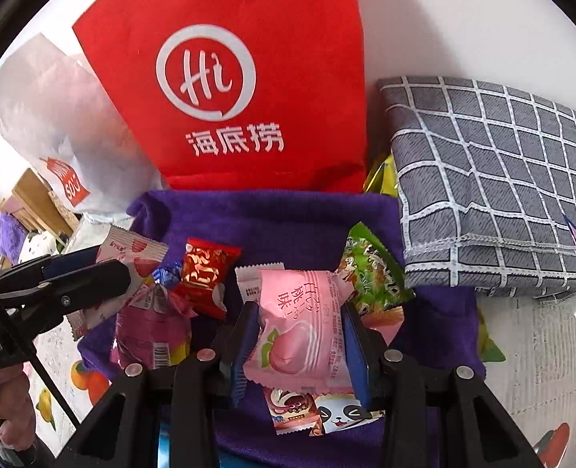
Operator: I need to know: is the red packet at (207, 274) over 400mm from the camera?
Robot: No
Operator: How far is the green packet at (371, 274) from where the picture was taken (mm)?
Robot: I'd say 146mm.
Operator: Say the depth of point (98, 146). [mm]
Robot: Looks like 212mm.
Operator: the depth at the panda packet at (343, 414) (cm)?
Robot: Around 10.6cm.
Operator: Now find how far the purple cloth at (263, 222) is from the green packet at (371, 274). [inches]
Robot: The distance is about 5.1in.
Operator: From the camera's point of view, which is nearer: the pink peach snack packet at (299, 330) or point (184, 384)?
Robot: Point (184, 384), by the look of it.
